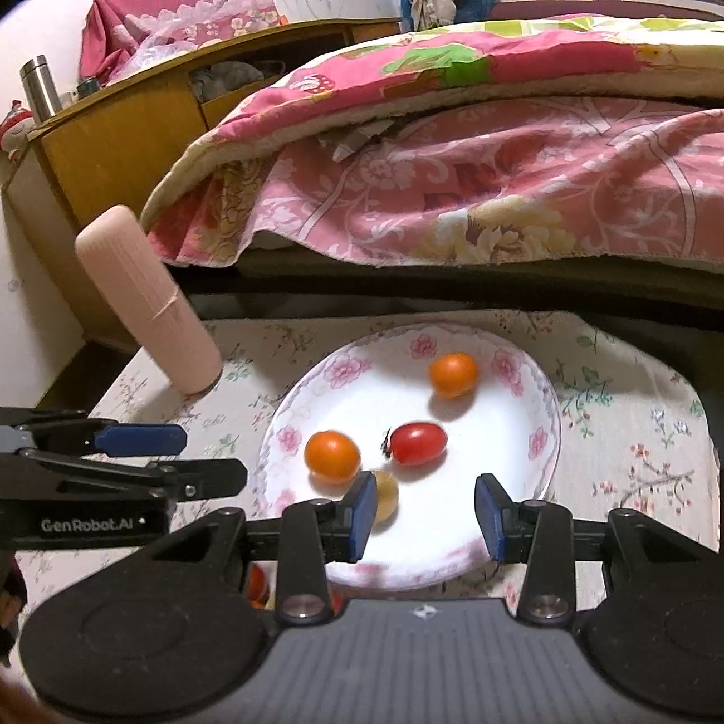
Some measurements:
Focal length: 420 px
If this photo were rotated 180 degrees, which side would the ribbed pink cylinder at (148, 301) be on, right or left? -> Right.
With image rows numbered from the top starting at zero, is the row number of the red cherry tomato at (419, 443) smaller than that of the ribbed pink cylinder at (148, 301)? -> No.
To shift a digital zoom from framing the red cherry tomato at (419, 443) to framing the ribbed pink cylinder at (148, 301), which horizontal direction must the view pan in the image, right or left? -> Left.
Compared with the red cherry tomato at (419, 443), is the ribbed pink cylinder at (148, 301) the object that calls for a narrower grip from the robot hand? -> No.
